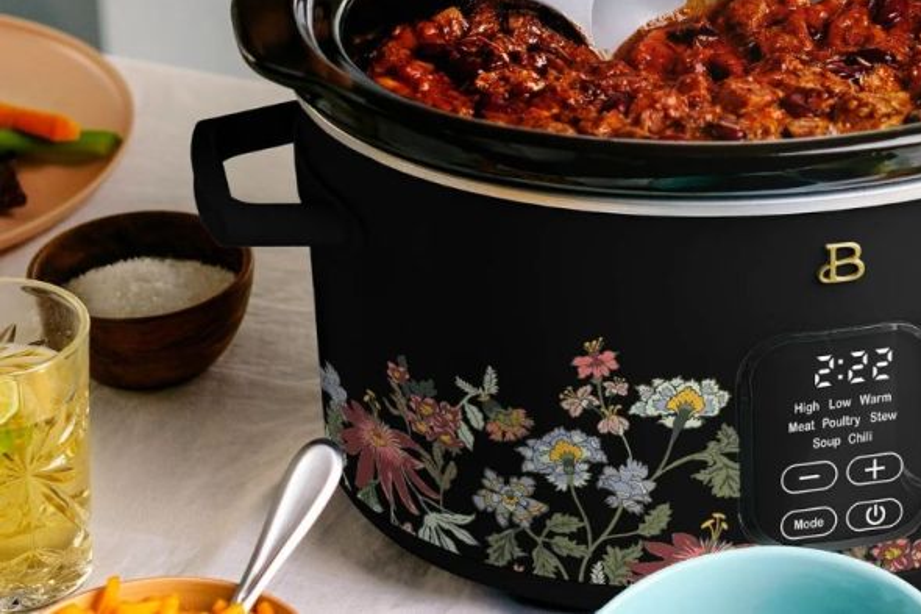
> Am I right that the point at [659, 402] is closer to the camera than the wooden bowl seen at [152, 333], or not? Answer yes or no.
yes
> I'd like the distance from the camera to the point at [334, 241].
1.027 m
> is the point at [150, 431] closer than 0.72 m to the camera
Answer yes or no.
no
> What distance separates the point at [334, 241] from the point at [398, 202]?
0.040 m
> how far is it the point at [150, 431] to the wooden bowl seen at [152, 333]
0.042 m
